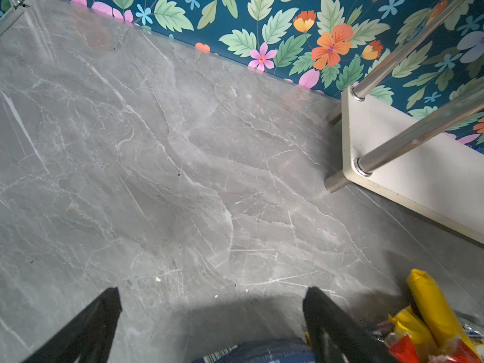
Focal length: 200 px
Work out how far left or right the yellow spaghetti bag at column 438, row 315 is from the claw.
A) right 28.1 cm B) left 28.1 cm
A) right 28.1 cm
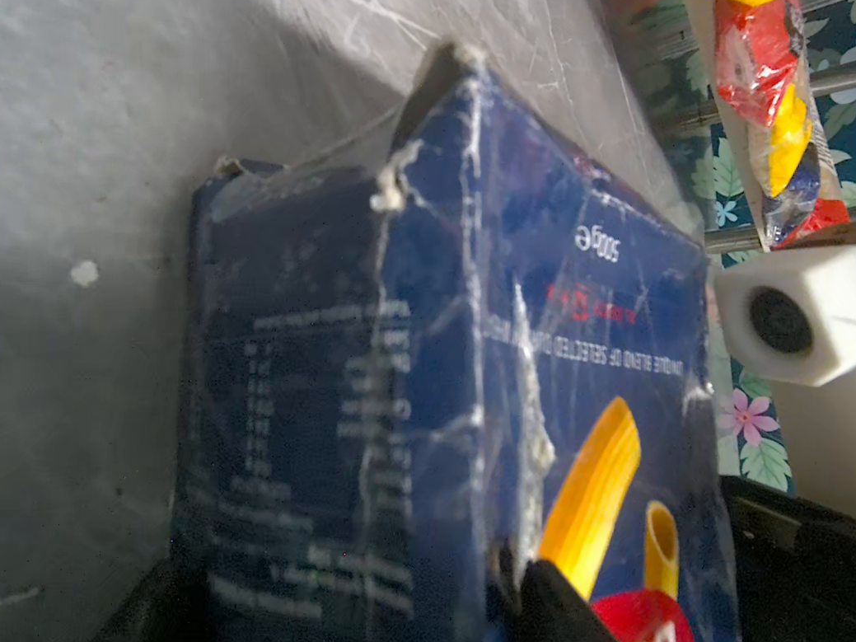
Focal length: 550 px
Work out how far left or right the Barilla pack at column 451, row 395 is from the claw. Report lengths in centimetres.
Right 1.2 cm
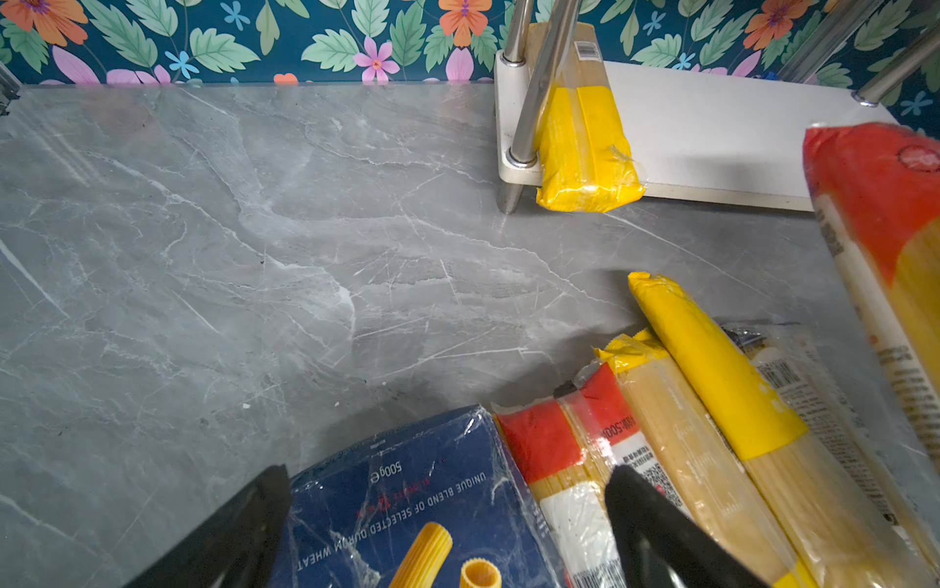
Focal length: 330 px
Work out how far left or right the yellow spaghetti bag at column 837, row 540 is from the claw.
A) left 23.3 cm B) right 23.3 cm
B) right 23.3 cm
